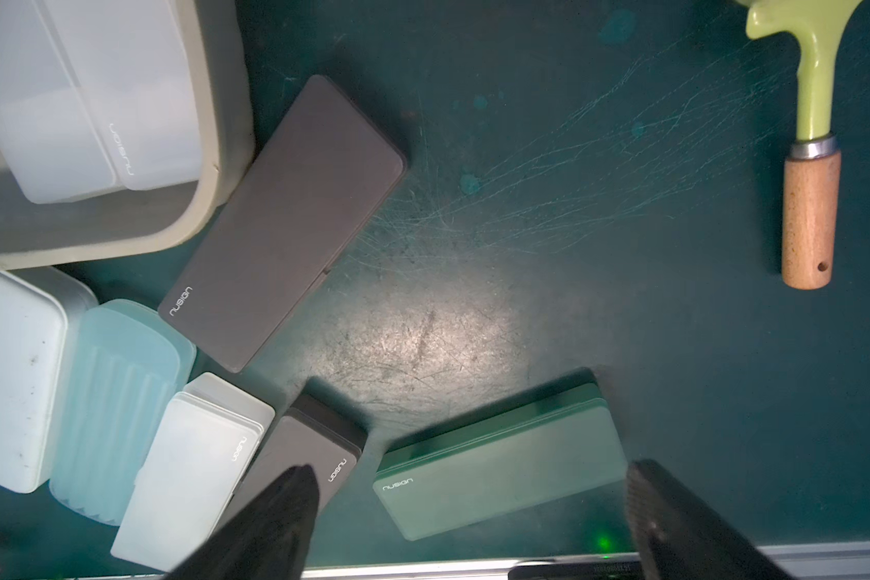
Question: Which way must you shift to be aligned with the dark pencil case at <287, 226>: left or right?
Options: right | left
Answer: left

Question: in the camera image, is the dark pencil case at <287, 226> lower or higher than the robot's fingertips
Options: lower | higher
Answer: higher

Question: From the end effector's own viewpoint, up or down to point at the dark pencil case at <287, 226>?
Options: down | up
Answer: up

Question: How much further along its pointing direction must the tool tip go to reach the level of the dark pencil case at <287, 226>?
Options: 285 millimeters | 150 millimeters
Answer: 150 millimeters

